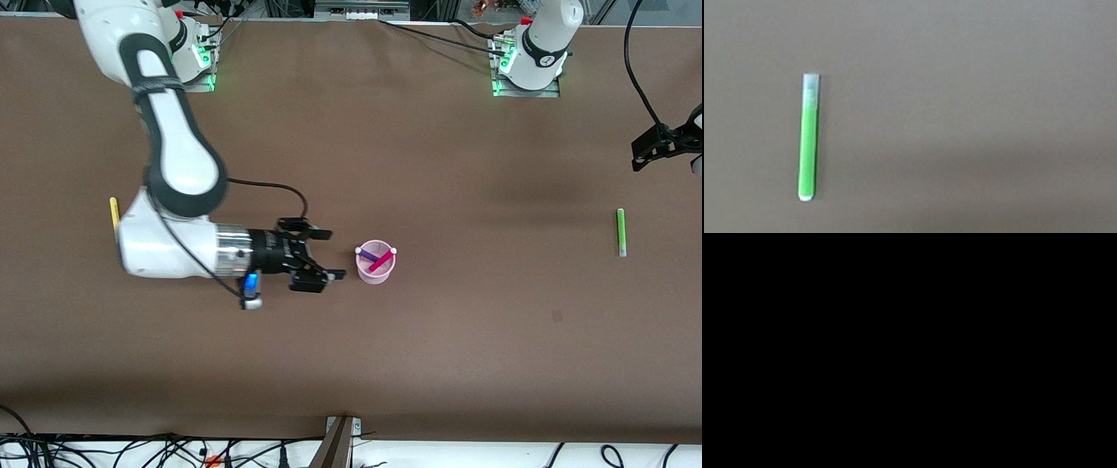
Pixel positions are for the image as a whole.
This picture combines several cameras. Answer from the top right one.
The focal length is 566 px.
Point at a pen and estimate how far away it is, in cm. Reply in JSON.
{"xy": [809, 139], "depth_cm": 58.0}
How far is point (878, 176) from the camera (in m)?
0.587
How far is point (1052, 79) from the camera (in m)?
0.565
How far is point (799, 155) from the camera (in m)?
0.589
